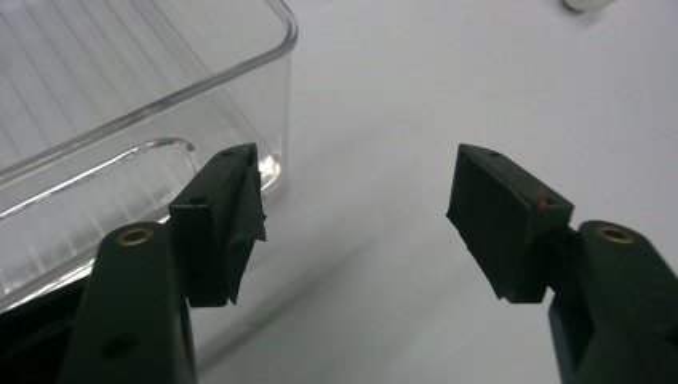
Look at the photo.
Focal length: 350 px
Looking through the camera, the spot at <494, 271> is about 0.09 m away.
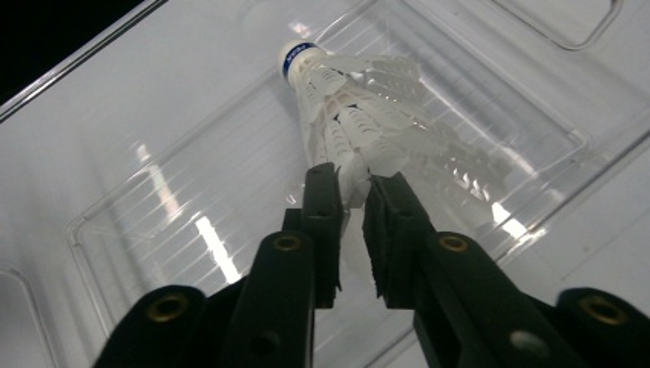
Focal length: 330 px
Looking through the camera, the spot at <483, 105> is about 0.18 m away.
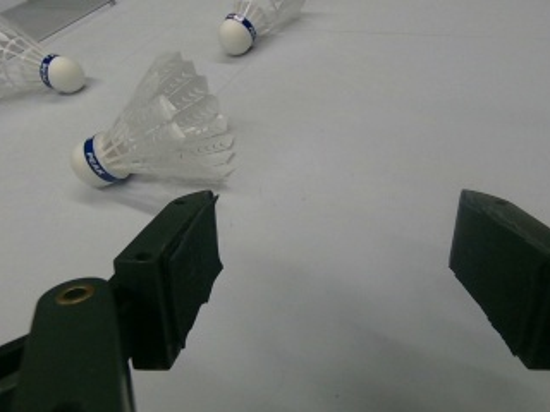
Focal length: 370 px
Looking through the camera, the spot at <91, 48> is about 0.36 m away.
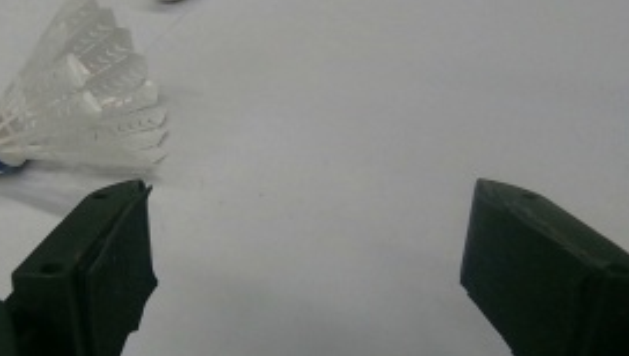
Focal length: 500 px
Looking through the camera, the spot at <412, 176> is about 0.18 m away.
